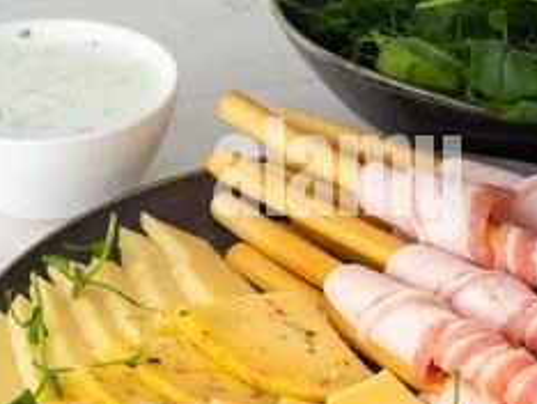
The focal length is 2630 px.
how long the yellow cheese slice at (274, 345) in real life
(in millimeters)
71 millimeters
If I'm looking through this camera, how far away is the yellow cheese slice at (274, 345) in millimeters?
945 millimeters
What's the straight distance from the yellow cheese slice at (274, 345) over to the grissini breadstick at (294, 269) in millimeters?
79 millimeters
